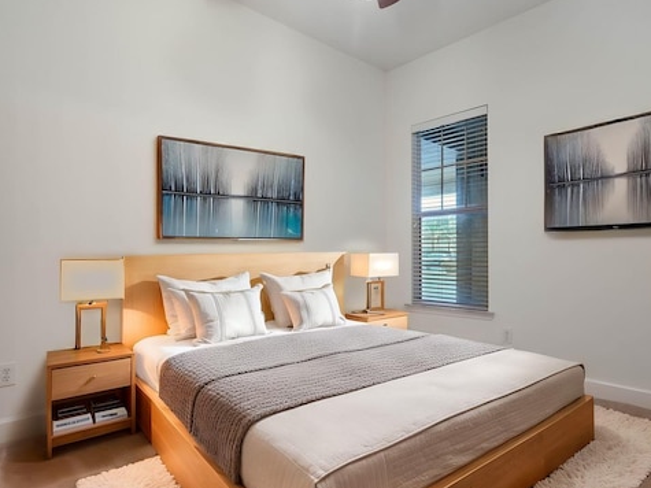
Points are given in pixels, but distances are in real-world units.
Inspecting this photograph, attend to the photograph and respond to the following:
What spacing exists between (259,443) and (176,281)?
5.42ft

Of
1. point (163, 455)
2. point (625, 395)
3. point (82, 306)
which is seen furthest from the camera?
point (625, 395)

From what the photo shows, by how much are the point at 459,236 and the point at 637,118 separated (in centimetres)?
159

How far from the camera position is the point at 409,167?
4.32 m

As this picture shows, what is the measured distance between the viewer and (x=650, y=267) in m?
2.87

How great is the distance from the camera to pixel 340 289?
3.85m

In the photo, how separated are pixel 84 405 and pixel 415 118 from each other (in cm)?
378

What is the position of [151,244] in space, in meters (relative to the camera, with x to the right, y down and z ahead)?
(-1.24, 0.01, 2.84)

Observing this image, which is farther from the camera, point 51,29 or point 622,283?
point 622,283

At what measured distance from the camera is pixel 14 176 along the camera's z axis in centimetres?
230

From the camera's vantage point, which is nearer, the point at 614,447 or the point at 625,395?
the point at 614,447

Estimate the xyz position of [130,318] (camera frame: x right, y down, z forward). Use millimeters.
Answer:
(-1294, 497, 2637)

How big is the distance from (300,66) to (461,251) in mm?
2300

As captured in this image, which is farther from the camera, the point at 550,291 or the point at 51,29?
the point at 550,291

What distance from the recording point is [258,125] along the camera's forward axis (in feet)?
11.3

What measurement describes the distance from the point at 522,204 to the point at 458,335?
1.31 meters

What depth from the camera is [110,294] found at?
2330 millimetres

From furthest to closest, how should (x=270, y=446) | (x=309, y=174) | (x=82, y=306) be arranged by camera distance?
(x=309, y=174), (x=82, y=306), (x=270, y=446)

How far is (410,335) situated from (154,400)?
1.57 m

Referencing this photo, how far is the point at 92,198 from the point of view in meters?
2.56

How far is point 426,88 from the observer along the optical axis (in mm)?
4175

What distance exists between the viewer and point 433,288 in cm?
420

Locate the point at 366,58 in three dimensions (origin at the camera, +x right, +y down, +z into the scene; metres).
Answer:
(0.41, -1.90, 4.25)
